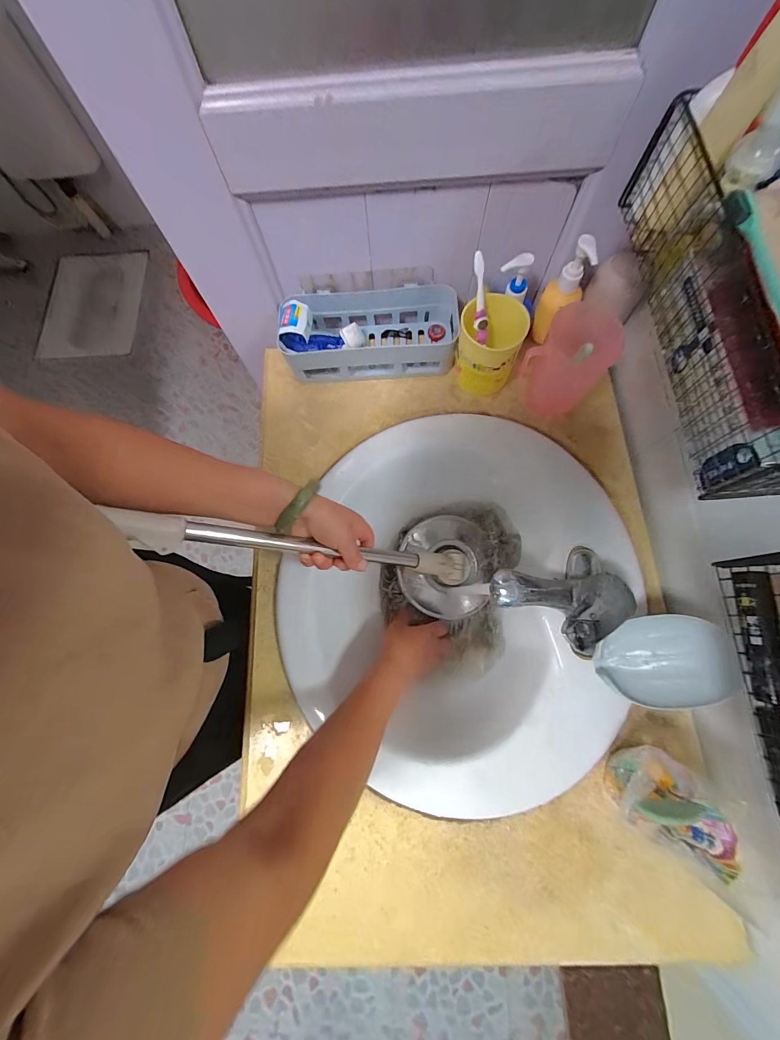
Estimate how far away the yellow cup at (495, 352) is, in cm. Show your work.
Endpoints: (488, 292), (488, 396)
Actual size ≈ 14.2 cm
Size in pixels = 396 − 292 = 104 px
Focal length ≈ 360 px
Depth = focal length × actual size / size in pixels = 360 × 14.2 / 104 = 49.2 cm
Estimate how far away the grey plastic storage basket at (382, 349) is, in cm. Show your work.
Endpoints: (277, 340), (459, 328)
Actual size ≈ 26.2 cm
Size in pixels = √((459 − 277)² + (340 − 328)²) = 182 px
Depth = focal length × actual size / size in pixels = 360 × 26.2 / 182 = 51.8 cm
